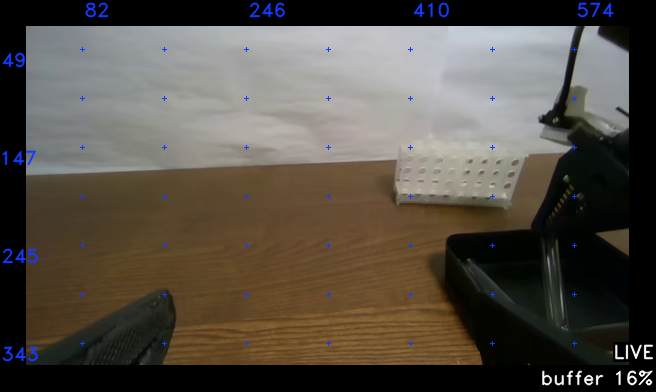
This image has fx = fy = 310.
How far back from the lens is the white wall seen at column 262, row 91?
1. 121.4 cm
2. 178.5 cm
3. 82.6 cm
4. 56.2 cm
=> 4. 56.2 cm
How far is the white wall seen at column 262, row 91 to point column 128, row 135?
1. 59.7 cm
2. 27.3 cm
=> 2. 27.3 cm
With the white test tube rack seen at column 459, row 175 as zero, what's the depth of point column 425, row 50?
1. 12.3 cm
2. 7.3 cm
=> 2. 7.3 cm
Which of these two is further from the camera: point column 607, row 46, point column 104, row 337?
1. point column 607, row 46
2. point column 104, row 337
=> 1. point column 607, row 46
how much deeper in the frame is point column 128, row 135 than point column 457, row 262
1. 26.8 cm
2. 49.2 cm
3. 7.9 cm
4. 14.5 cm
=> 1. 26.8 cm
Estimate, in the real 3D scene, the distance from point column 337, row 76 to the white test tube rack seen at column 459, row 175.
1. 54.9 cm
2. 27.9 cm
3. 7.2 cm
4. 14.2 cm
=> 2. 27.9 cm
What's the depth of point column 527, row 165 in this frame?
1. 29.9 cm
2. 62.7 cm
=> 2. 62.7 cm
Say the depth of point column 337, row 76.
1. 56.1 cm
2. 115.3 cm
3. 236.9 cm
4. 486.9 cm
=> 1. 56.1 cm
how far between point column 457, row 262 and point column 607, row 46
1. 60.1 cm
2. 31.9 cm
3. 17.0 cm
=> 1. 60.1 cm
